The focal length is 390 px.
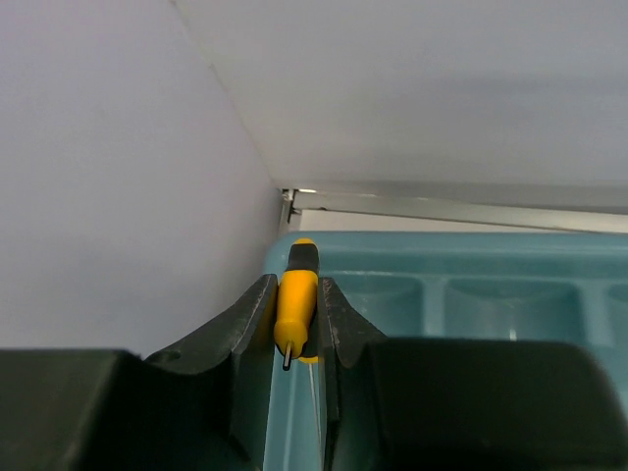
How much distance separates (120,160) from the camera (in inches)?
7.94

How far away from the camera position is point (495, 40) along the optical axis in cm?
20.8

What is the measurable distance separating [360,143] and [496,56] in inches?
4.98

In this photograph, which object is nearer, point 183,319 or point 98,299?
point 98,299

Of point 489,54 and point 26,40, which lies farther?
point 489,54

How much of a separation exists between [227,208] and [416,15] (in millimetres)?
201

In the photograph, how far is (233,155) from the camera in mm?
326

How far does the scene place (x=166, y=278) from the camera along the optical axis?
0.252m

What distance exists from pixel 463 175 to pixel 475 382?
0.344 metres

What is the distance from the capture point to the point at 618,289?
29.6cm

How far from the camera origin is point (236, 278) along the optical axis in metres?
0.357

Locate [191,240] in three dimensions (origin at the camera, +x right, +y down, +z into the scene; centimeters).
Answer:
(-8.6, 0.0, 27.9)

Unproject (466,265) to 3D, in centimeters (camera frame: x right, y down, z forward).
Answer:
(12.3, 1.9, 30.1)

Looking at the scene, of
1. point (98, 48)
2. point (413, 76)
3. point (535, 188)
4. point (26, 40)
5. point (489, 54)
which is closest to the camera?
point (26, 40)

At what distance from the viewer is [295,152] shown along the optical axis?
35.5 cm

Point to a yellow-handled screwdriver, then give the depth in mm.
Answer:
(296, 294), 130 mm

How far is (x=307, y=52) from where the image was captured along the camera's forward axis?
0.237m

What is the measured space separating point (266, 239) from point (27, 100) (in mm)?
281
